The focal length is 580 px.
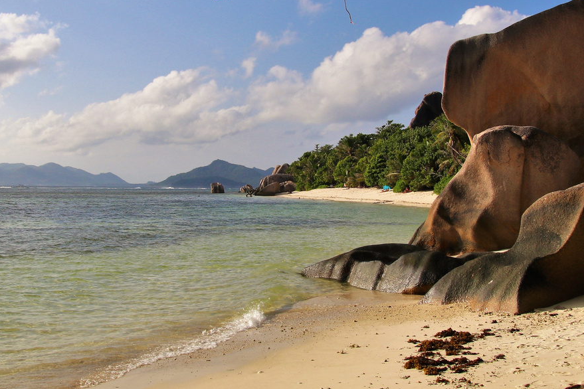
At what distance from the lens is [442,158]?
4376 centimetres

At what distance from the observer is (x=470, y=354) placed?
544 cm

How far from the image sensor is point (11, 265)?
43.9ft

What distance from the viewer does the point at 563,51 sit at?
41.7 ft

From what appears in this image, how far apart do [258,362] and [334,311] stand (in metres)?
2.71

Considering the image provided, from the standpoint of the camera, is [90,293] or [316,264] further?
[316,264]

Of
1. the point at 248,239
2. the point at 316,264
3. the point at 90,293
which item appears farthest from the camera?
the point at 248,239

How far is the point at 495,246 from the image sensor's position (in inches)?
471

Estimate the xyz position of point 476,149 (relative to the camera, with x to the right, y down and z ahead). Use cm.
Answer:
(376, -95, 1195)

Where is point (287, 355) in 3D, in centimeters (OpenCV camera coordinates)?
(-6, 170, 628)

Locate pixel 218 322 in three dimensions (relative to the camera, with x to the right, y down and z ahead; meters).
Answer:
(-1.03, 1.78, 8.24)

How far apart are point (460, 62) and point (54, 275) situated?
33.5 ft

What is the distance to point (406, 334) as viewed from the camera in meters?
6.60

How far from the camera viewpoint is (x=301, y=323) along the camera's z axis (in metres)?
7.92

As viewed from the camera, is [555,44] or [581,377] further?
[555,44]

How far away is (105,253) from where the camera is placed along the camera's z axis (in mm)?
16150

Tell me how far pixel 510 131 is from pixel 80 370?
940 centimetres

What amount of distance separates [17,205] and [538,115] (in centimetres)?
4274

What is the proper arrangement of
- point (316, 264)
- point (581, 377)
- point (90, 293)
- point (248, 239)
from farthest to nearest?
point (248, 239) → point (316, 264) → point (90, 293) → point (581, 377)

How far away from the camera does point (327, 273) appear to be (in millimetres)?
11796

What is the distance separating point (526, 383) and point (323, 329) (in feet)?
10.9

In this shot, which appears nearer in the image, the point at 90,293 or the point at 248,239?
the point at 90,293

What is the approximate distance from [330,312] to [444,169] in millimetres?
35761
